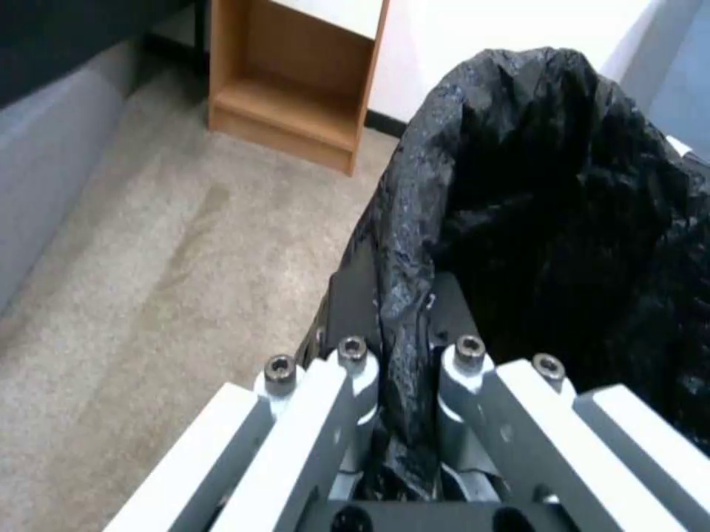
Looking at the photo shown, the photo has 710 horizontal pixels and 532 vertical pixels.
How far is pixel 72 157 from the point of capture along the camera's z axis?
0.616 m

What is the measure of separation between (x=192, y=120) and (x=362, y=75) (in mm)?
531

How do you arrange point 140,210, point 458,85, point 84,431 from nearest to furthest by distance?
1. point 458,85
2. point 84,431
3. point 140,210

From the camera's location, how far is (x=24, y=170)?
0.487 m

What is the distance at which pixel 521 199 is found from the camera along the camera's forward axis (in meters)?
0.181

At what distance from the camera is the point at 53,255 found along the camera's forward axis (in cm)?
56.8

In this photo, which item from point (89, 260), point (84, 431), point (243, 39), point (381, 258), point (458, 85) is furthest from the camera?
point (243, 39)

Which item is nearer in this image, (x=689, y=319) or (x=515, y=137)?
(x=515, y=137)

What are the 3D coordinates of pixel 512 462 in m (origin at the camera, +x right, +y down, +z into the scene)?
(0.031, 0.029, 0.070)

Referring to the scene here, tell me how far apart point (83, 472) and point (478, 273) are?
453 millimetres

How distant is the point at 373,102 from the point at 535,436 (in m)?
1.257

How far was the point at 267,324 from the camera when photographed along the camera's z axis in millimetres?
603

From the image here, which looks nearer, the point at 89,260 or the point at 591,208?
the point at 591,208

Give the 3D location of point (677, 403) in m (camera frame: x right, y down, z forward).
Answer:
(0.175, 0.056, 0.195)

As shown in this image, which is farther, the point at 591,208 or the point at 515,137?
the point at 591,208

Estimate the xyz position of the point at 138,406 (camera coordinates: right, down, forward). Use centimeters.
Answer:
(-27.6, 13.4, 46.0)

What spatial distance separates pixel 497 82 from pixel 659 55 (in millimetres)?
1310

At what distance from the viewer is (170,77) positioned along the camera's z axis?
1.094 metres

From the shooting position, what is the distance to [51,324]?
496 mm

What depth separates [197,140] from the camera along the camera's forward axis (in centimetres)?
90.6

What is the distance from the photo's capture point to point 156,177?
76.9 cm

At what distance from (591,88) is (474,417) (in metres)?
0.144

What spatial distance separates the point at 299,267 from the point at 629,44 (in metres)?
1.189
